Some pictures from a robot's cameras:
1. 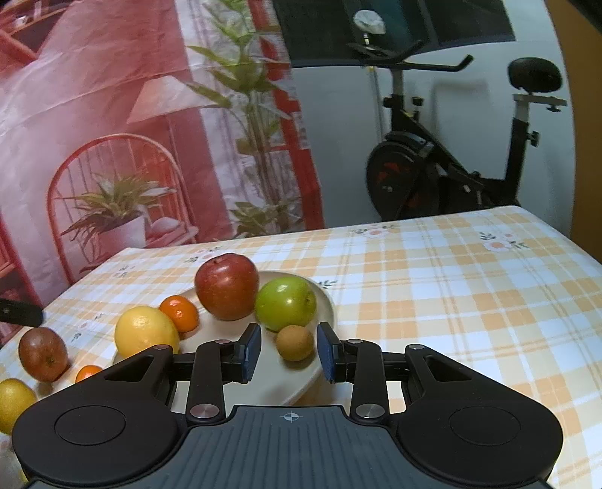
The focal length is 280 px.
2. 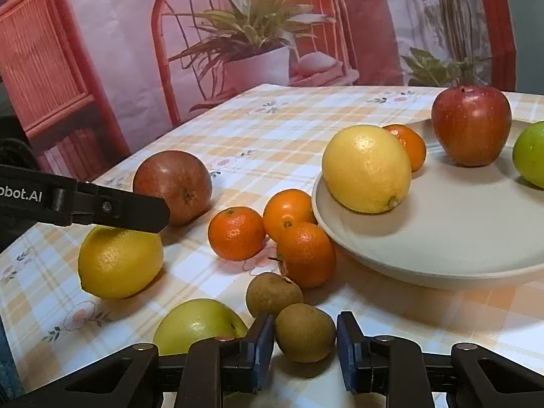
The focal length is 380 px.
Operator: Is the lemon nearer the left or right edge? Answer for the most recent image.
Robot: right
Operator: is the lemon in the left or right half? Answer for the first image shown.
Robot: left
